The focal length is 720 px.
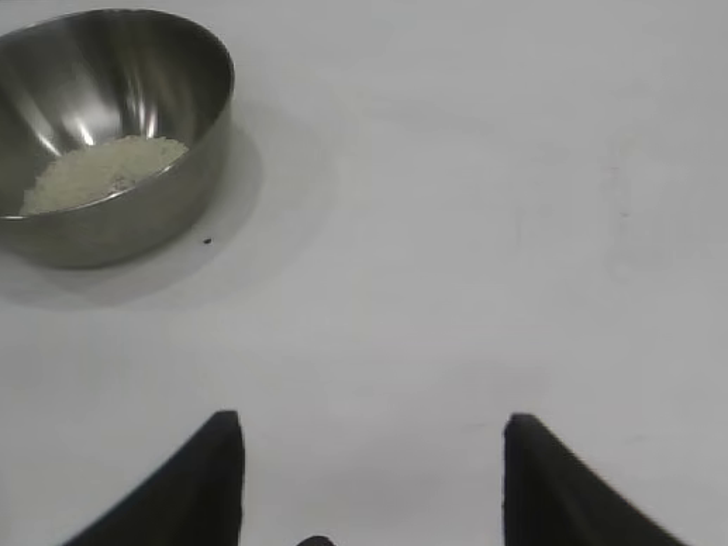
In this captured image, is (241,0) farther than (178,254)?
Yes

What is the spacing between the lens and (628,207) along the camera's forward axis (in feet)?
1.44

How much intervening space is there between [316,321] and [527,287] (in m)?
0.12

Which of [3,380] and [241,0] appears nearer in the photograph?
[3,380]

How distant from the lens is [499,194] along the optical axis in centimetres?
45.6

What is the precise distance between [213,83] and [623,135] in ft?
0.88

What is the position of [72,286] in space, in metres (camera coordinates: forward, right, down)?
(0.434, -0.173, 0.008)

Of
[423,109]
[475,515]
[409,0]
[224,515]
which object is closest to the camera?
[224,515]

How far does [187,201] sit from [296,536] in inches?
7.60

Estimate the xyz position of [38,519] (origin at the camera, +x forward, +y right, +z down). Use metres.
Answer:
(0.337, -0.149, 0.114)

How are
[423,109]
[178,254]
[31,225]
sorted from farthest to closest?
[423,109]
[178,254]
[31,225]

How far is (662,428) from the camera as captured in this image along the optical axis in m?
0.34

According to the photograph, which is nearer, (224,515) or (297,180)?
(224,515)

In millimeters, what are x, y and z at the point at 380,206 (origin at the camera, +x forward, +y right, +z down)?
(458, 11, -43)

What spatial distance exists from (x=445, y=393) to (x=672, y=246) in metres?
0.16

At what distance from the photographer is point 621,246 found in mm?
417

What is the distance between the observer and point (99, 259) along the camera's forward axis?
0.41 m

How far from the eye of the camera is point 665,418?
0.34 m

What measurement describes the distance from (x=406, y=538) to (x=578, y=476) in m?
0.23

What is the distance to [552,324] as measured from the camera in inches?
15.14

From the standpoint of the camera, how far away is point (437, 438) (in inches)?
13.62

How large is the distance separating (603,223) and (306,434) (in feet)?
0.71

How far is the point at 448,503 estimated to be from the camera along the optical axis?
324 mm
